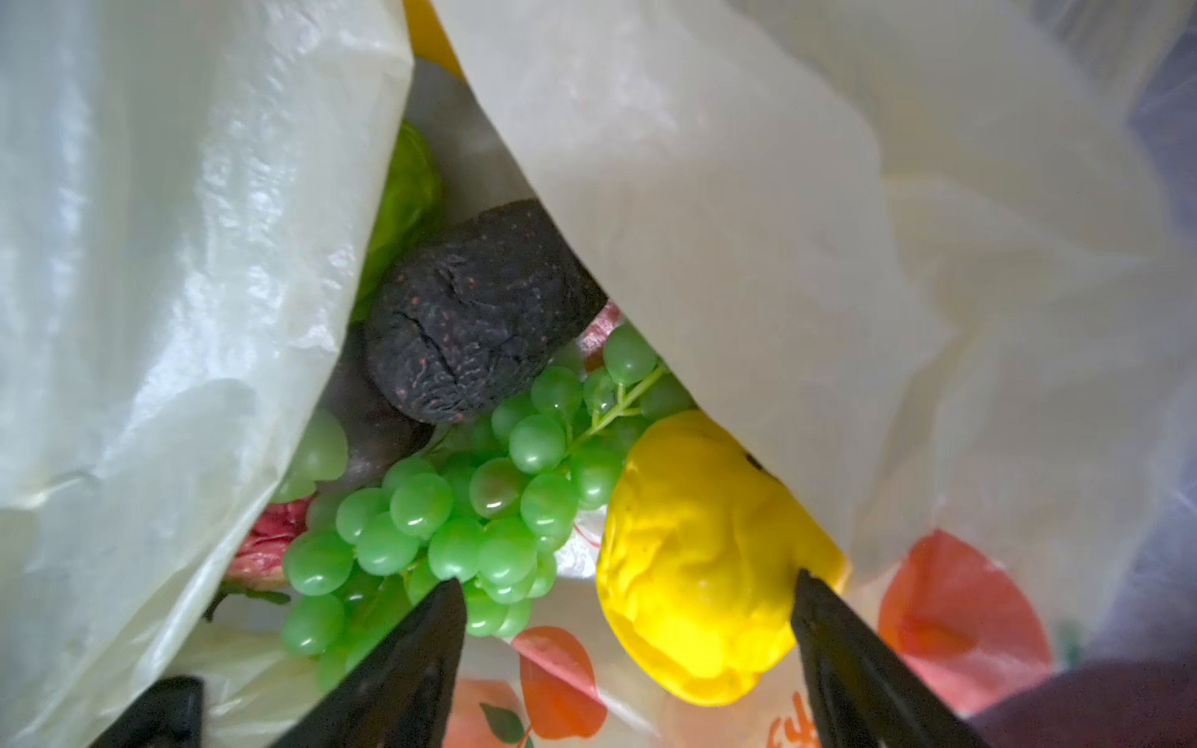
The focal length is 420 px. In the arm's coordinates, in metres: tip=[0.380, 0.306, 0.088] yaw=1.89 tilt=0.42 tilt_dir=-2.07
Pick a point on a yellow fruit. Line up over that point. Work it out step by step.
Yellow fruit: at (712, 538)
Where the gripper would land: (638, 557)
Gap right in the image ≈ 0.019 m
Gap up in the image ≈ 0.006 m
Image right, in the arm's axes = (cos(yaw), sin(yaw)) = (cos(1.89), sin(1.89)) = (-0.314, 0.949)
Image up, in the arm's axes = (-sin(yaw), cos(yaw)) = (-0.949, -0.314)
Move = gap right * image right + gap up * image up = 0.019 * (-0.314, 0.949) + 0.006 * (-0.949, -0.314) = (-0.012, 0.016) m
New position = tip + move = (0.380, 0.306) + (-0.012, 0.016) = (0.368, 0.322) m
Distance to move = sqrt((-0.012)^2 + 0.016^2) = 0.02000 m
Lined up to begin with (within 0.02 m)? 0.02000 >= 0.02, so no
